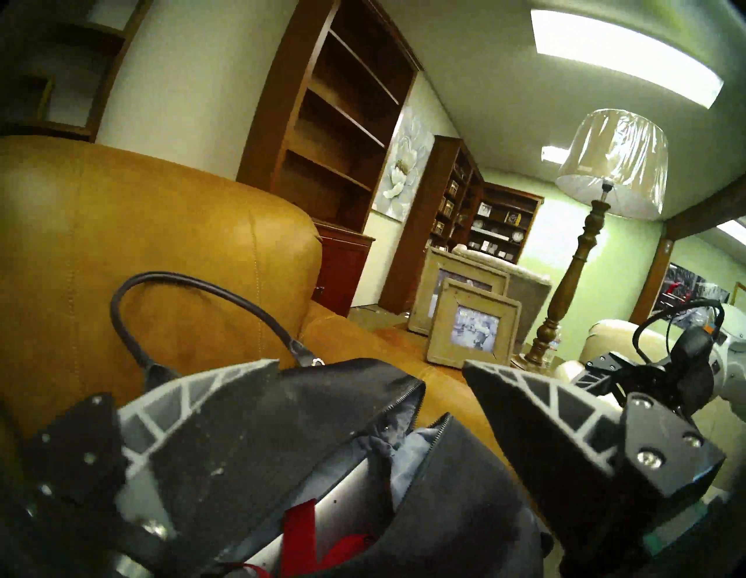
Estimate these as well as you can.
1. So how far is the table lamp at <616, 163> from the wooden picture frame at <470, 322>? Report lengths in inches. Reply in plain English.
Close to 24.9 in.
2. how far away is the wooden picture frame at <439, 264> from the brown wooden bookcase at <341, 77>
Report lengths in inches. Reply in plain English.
About 57.7 in.
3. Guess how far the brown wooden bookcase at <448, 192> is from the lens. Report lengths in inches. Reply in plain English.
It's 138.7 in away.
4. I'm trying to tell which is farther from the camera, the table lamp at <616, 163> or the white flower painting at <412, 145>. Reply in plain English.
The white flower painting, it's more distant.
